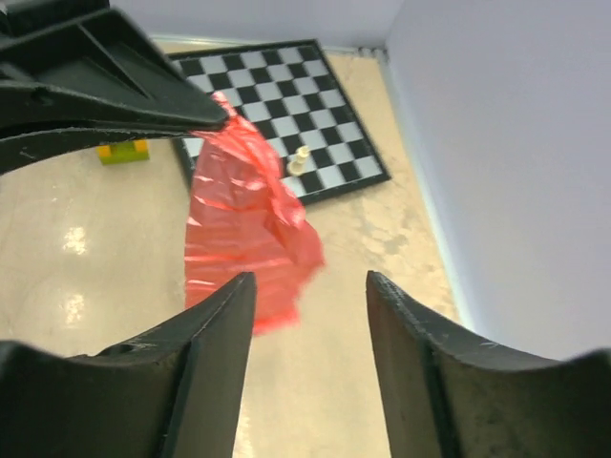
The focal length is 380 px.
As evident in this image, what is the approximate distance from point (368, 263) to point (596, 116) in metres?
0.336

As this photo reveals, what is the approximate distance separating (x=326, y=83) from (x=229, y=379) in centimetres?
64.8

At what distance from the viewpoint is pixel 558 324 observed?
1.558 ft

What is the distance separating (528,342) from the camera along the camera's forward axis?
519 mm

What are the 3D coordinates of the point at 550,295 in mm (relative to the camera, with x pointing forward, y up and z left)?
(484, -79, -309)

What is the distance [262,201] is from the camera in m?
0.220

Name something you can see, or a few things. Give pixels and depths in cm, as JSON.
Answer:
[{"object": "yellow-green block", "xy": [122, 152], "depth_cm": 51.8}, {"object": "trash bag", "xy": [240, 230], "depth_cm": 23.8}]

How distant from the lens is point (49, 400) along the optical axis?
40 mm

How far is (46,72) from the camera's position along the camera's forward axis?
173 millimetres

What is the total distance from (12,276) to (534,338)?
0.675 m

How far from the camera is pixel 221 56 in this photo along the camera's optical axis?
63.1 cm

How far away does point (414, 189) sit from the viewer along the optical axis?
66.3 centimetres

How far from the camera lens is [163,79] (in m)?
0.194

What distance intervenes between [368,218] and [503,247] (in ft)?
0.678

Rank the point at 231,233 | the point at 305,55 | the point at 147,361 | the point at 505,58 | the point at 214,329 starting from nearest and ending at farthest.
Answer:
the point at 147,361 < the point at 214,329 < the point at 231,233 < the point at 505,58 < the point at 305,55

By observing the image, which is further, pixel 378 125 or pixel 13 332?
pixel 378 125

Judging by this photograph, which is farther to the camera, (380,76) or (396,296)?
(380,76)

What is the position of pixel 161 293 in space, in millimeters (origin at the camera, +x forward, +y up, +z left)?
(486, -76, 196)
